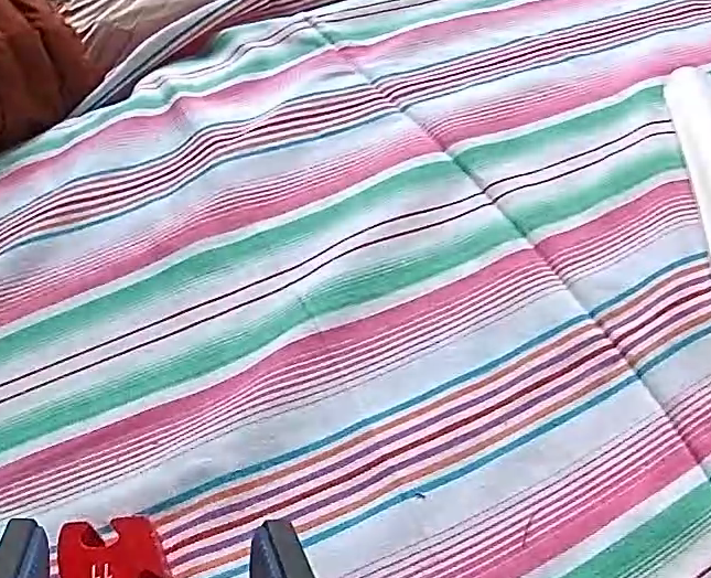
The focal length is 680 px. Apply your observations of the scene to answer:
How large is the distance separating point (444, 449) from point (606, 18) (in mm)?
337

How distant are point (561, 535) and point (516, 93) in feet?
0.767

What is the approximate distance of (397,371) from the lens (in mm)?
237

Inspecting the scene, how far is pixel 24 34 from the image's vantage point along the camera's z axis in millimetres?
354

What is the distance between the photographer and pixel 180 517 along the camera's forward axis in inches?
7.88

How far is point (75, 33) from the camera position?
39.2 centimetres

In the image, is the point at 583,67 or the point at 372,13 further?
the point at 372,13

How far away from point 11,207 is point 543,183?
0.256m

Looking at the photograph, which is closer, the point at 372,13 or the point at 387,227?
the point at 387,227

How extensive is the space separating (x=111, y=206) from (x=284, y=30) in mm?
172

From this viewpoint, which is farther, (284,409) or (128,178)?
(128,178)

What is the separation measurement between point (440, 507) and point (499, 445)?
1.19 inches

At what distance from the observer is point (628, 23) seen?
0.407 meters

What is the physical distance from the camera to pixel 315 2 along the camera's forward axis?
0.436 meters

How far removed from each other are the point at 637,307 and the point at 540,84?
6.11 inches

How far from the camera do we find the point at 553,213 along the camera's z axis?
28.8cm

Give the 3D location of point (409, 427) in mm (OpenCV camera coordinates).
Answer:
(19, 45, 222)

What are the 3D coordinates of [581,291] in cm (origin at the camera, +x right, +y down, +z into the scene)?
(9.0, -0.1, 25.8)

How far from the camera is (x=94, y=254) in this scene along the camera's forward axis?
0.281m

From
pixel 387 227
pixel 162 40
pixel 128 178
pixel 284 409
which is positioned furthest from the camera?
pixel 162 40

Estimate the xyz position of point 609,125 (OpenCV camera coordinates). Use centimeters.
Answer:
(13.6, -8.5, 33.1)

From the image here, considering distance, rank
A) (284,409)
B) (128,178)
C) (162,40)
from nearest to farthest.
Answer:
(284,409) → (128,178) → (162,40)

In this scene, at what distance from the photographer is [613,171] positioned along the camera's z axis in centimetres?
30.7
